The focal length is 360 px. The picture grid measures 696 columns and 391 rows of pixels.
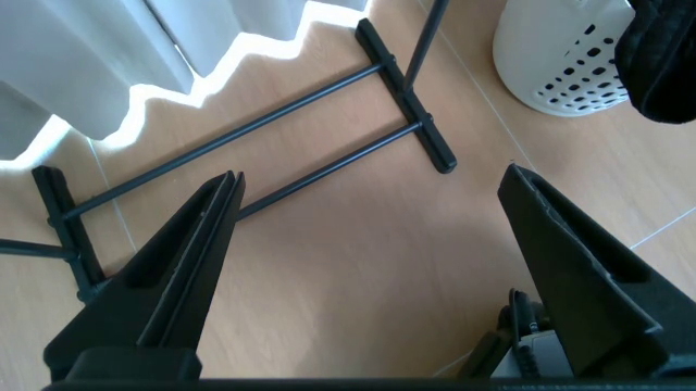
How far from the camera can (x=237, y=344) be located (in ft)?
2.27

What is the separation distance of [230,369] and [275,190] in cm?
36.2

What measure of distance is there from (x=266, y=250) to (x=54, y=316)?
426 millimetres

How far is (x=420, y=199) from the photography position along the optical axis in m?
0.77

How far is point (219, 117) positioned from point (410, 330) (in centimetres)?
61.1

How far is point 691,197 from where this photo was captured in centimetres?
79.2

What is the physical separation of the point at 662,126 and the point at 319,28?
84.1 centimetres

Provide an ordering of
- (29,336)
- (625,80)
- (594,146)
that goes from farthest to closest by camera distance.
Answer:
1. (594,146)
2. (29,336)
3. (625,80)

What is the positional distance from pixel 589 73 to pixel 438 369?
2.029 feet

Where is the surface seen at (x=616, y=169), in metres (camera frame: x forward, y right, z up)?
(0.800, 0.617, 0.055)

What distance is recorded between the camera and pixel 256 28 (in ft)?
2.55

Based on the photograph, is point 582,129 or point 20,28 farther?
point 582,129

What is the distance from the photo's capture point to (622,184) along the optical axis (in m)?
0.79

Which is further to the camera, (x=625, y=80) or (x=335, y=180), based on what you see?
(x=335, y=180)

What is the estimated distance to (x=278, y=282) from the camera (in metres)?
0.72

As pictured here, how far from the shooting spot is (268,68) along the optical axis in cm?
82.6

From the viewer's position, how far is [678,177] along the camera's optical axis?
2.629ft

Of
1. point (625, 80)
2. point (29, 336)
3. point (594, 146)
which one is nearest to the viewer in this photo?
point (625, 80)

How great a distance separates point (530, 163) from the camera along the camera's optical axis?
0.79 metres

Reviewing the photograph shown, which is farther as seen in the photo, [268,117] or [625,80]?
[268,117]

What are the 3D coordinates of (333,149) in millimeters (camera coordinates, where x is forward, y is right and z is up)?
(789, -24, 100)

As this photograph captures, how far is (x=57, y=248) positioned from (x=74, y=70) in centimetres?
32.5

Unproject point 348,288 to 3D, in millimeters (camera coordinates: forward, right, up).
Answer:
(724, 9, -191)
